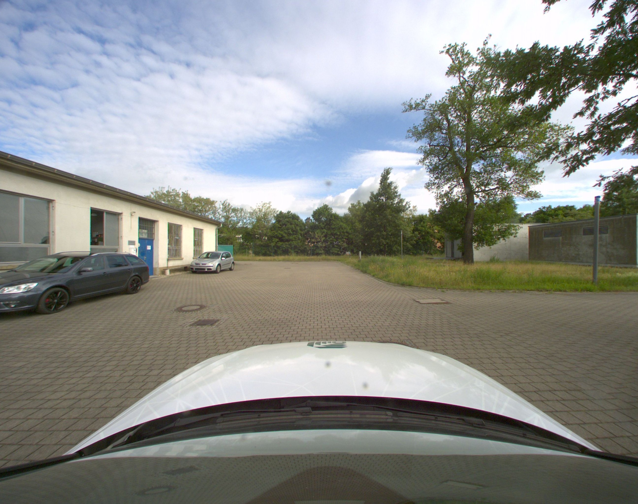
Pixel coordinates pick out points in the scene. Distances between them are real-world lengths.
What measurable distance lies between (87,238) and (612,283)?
20.7 meters

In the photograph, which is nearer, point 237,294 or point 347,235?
point 237,294

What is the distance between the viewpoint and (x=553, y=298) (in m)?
7.04

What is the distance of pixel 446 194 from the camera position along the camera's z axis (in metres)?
19.2

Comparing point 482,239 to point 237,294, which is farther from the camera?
point 482,239

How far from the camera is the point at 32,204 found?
789cm

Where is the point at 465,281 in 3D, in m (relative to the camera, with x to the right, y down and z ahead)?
(5.44, 1.19, 9.15)

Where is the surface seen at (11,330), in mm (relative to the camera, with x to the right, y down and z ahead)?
(-6045, 1524, 4627)

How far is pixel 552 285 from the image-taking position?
28.8 ft

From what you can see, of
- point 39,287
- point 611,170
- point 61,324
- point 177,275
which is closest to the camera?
point 611,170

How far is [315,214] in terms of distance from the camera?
171 feet

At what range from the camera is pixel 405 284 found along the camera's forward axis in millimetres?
9697

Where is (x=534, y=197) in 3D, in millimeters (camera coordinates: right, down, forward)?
(16171, -4024, 18244)

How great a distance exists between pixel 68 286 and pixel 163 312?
2.63 meters

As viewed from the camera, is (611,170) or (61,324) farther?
(61,324)

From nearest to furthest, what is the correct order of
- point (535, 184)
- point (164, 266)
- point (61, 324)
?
point (61, 324) < point (164, 266) < point (535, 184)

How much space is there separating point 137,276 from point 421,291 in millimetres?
10218

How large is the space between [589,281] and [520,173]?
8429 mm

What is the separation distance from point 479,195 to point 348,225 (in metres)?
30.7

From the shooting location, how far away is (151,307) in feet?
21.6

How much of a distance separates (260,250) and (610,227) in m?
46.9

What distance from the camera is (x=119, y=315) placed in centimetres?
590

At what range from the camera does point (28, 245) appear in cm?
784
